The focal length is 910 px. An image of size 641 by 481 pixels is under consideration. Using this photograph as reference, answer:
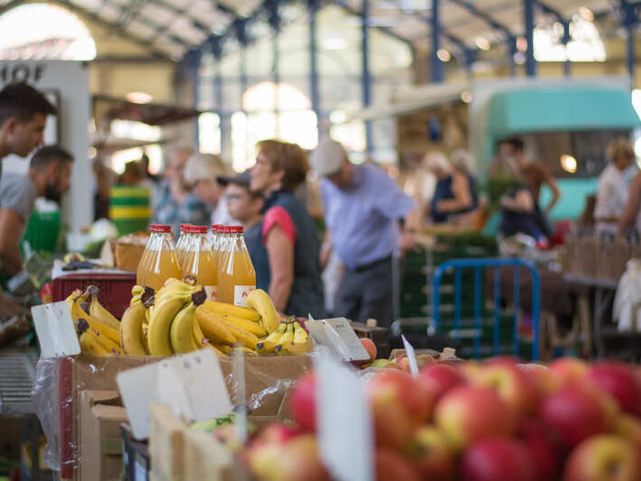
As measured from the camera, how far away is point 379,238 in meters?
5.74

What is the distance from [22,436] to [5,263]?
1.42 meters

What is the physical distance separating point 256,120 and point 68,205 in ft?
70.4

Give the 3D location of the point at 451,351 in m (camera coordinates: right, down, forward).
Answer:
(0.36, 0.30, 2.48)

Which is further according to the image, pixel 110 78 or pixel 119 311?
pixel 110 78

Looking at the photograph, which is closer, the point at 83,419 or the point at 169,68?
the point at 83,419

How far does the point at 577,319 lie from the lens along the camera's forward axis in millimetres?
7779

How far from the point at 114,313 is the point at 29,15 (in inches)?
982

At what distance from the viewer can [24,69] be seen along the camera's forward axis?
294 inches

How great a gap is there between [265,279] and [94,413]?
2258 millimetres

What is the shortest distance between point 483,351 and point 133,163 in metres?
4.50

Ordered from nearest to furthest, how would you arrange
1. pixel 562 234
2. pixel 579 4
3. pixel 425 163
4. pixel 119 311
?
pixel 119 311 → pixel 562 234 → pixel 425 163 → pixel 579 4

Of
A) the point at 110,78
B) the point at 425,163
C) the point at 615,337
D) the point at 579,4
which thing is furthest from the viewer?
the point at 110,78

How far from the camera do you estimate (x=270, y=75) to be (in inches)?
1171

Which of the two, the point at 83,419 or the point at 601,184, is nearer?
the point at 83,419

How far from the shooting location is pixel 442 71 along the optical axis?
20335 mm

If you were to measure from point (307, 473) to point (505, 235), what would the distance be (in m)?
7.67

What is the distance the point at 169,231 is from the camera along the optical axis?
2761mm

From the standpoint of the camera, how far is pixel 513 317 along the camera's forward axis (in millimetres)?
6734

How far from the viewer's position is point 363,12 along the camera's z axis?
21253 mm

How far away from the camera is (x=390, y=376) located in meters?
1.35

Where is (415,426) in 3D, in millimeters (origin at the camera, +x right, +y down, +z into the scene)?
(131, 256, 1256)

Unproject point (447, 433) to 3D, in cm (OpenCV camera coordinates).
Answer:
(17, 26, 123)
